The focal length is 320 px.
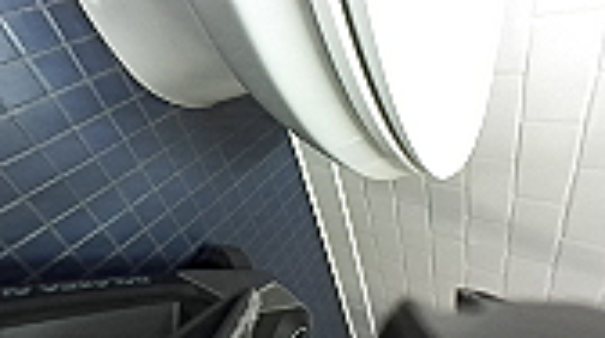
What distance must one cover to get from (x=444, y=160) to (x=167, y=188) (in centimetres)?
47.8

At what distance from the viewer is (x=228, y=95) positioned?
1.754 feet

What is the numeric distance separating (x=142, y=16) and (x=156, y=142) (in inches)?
8.48

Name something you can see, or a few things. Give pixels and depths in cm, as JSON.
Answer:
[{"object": "white wall tiles", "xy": [541, 181], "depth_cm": 53.1}]

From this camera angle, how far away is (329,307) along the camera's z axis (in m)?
1.09

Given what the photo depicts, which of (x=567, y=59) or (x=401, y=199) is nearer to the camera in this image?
(x=567, y=59)

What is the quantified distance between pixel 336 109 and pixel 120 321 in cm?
32.7

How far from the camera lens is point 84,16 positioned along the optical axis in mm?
479

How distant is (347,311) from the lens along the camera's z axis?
3.717 ft

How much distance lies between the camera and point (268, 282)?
0.54 metres

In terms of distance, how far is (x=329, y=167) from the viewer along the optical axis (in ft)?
2.73

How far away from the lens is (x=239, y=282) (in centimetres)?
49.7

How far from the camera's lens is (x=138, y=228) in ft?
1.86

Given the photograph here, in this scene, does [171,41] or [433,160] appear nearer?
[433,160]

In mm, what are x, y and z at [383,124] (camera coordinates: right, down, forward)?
(67, -42, 253)

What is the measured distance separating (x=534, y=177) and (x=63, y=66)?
2.486 ft

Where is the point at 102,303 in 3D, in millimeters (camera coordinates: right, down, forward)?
(-207, 134, 340)

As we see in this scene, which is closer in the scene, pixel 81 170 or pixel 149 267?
pixel 81 170
